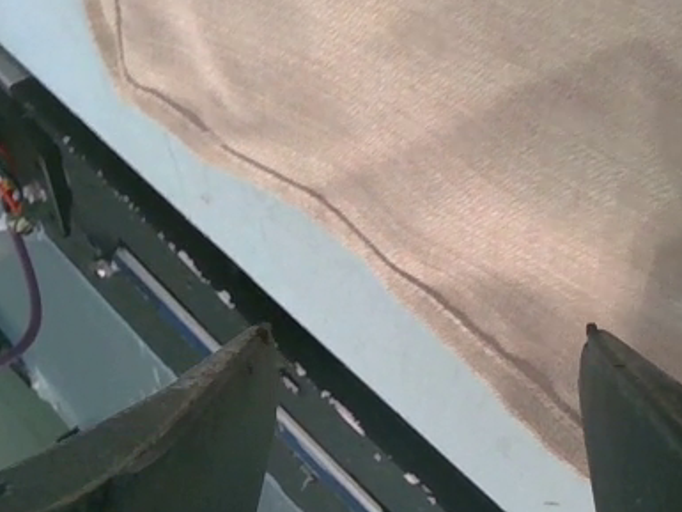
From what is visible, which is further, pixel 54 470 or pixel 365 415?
pixel 365 415

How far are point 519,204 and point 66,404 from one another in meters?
0.752

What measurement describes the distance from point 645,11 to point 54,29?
276 millimetres

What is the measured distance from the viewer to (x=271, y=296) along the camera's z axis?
31.1cm

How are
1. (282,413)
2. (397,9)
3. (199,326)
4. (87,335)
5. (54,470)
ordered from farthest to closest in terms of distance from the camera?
(87,335), (199,326), (282,413), (397,9), (54,470)

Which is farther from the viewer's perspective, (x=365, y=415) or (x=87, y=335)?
(x=87, y=335)

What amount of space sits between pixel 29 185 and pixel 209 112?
0.210 meters

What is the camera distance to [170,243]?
1.168 feet

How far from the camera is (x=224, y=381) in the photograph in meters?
0.113

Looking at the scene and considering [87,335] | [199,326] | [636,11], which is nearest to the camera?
[636,11]

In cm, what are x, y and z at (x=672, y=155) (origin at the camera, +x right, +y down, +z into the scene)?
(5.9, -1.8, 12.9)

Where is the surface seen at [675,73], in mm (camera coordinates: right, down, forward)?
(56, -31, 121)

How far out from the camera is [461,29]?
0.504 feet

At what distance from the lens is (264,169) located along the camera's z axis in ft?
0.819

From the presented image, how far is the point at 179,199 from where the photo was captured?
324 mm

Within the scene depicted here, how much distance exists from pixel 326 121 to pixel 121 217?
20.7 centimetres

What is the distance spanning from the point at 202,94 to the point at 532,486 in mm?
164

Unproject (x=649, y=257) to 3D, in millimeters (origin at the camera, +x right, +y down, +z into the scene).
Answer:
(61, 0, 144)

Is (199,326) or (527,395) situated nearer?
(527,395)

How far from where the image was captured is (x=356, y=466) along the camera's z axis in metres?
0.324

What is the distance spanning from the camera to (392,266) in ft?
0.733

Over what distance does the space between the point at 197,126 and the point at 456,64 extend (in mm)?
133

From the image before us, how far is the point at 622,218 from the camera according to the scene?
0.473 ft
